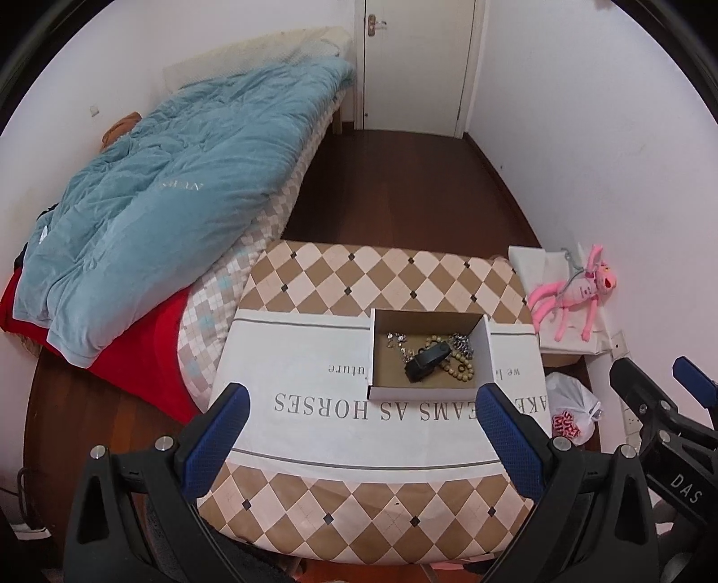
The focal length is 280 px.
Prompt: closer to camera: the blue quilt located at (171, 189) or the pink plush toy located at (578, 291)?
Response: The blue quilt is nearer.

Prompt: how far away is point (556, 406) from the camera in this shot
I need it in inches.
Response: 26.1 inches, roughly.

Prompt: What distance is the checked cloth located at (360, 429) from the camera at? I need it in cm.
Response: It's about 37.0 centimeters away.

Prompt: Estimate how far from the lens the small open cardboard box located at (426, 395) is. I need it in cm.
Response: Estimated at 36.7 centimeters.

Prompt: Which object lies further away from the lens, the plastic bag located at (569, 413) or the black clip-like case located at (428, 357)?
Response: The plastic bag is further away.

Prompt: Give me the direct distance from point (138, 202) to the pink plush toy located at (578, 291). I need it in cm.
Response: About 124.3 centimeters apart.

